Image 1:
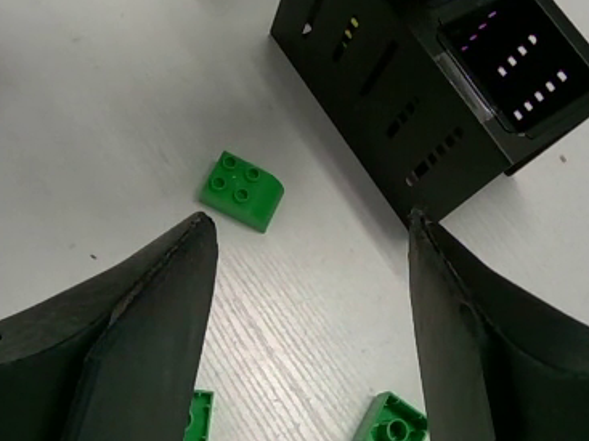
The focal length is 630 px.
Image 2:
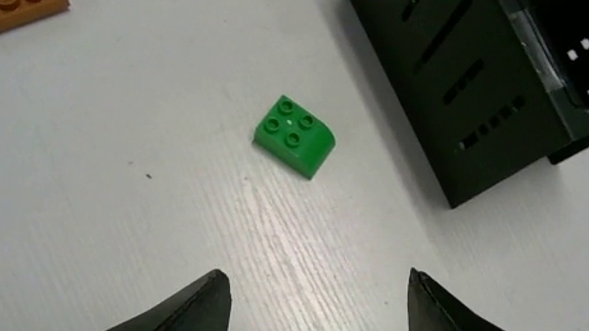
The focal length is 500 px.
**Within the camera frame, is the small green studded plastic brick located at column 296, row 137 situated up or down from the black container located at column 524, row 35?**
down

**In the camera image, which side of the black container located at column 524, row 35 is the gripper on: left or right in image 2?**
left

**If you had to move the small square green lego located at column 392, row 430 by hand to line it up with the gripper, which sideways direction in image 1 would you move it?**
left

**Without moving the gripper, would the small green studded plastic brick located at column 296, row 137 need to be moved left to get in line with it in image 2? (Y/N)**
N.

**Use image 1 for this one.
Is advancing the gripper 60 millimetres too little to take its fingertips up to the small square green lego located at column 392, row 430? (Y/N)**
N.

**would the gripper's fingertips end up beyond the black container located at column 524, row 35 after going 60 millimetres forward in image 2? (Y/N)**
N.

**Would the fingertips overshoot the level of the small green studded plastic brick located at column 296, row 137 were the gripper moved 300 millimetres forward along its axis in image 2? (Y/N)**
Y.

